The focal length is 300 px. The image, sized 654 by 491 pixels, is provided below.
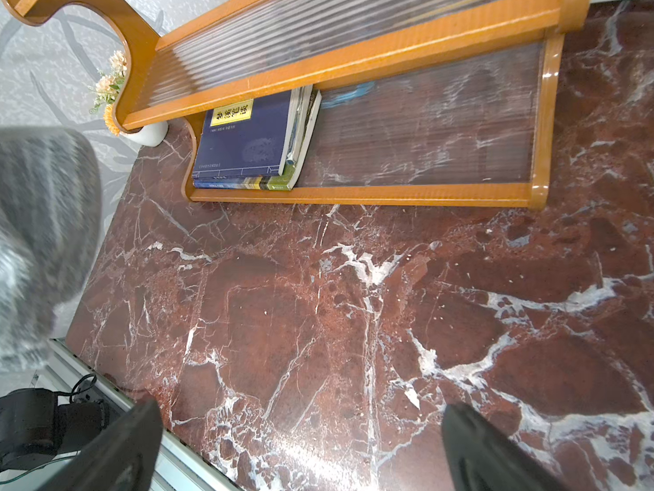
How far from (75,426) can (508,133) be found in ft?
2.164

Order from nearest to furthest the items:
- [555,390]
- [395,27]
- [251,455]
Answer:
[395,27], [555,390], [251,455]

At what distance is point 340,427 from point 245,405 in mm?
126

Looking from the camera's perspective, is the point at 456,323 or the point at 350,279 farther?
the point at 350,279

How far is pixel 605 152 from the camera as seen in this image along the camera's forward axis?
0.921 feet

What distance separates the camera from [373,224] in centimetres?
35.7

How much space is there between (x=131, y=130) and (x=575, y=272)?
536 millimetres

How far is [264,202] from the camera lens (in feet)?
1.387

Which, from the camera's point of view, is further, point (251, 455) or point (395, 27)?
point (251, 455)

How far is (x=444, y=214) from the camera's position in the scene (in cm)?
32.4

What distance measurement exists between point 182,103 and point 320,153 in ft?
0.607

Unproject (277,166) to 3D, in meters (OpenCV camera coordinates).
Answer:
(-0.068, -0.098, 0.395)

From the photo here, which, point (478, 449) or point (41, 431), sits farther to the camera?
point (41, 431)

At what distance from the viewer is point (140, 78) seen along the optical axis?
412mm

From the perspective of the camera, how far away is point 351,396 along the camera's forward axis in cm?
31.0

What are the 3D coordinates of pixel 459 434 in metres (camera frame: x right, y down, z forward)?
(0.038, 0.051, 0.091)

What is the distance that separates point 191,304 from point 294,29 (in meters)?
0.375

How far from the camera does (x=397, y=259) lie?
0.332 meters

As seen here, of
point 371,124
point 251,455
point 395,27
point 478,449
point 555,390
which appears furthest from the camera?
point 371,124

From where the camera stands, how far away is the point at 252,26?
31.9 centimetres

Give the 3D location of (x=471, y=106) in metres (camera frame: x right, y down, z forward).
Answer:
(0.157, -0.143, 0.345)

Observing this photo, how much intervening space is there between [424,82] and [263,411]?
420 millimetres

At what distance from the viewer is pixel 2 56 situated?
52.5 cm
